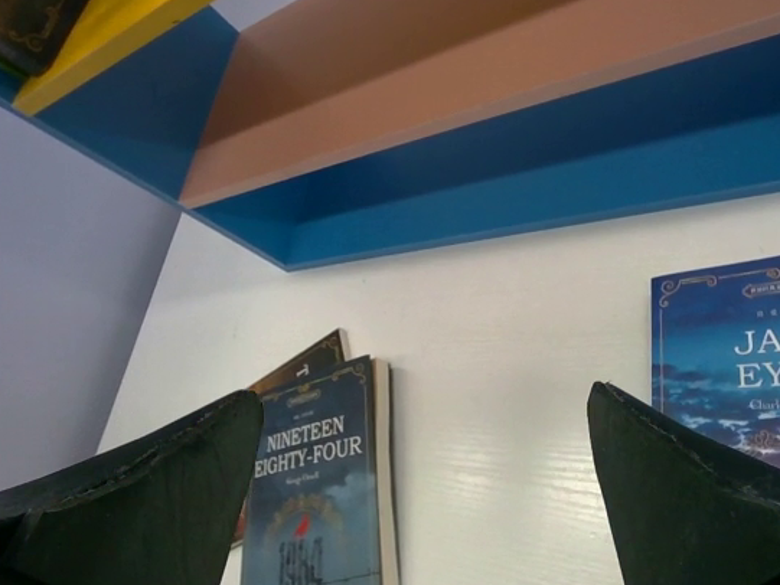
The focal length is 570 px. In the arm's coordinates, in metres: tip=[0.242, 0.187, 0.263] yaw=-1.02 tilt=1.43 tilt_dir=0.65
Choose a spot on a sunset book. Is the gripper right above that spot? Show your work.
Sunset book: pixel (777, 349)
Going straight down, the gripper lands at: (668, 533)
Error right in the image ~ 0.081 m
Error up in the image ~ 0.078 m
Image right, in the arm's axes = (cos(yaw), sin(yaw)) = (cos(-1.02), sin(-1.02)) = (0.523, -0.852)
Image up, in the arm's axes = (-sin(yaw), cos(yaw)) = (0.852, 0.523)
Move = error right * image right + error up * image up = 0.081 * (0.523, -0.852) + 0.078 * (0.852, 0.523) = (0.109, -0.028) m
New position = tip + move = (0.242, 0.187) + (0.109, -0.028) = (0.351, 0.159) m
Length of the move = sqrt(0.109**2 + (-0.028)**2) = 0.113 m
Lined up (within 0.02 m)? 0.113 >= 0.02, so no
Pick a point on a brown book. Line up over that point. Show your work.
Brown book: pixel (28, 15)
Going straight down, the gripper lands at: (668, 533)
Error right in the image ~ -0.253 m
Error up in the image ~ 0.296 m
Image right, in the arm's axes = (cos(yaw), sin(yaw)) = (cos(-1.02), sin(-1.02)) = (0.523, -0.852)
Image up, in the arm's axes = (-sin(yaw), cos(yaw)) = (0.852, 0.523)
Move = error right * image right + error up * image up = -0.253 * (0.523, -0.852) + 0.296 * (0.852, 0.523) = (0.120, 0.370) m
New position = tip + move = (0.242, 0.187) + (0.120, 0.370) = (0.362, 0.557) m
Length of the move = sqrt(0.120**2 + 0.370**2) = 0.389 m
Lined up to begin with (within 0.02 m)? 0.389 >= 0.02, so no
